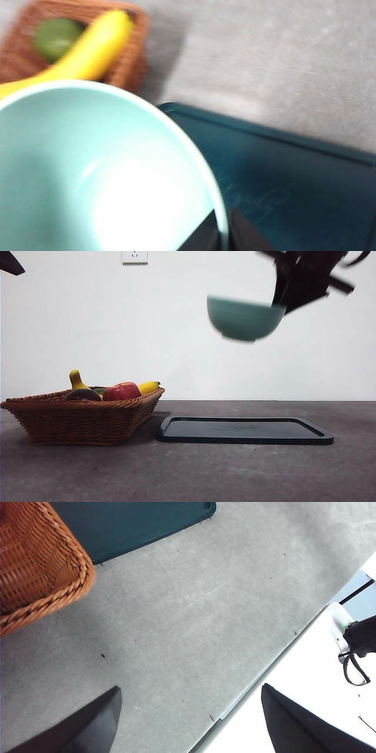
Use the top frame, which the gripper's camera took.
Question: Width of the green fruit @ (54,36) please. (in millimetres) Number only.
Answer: 55

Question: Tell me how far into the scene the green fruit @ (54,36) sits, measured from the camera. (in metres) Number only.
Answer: 0.379

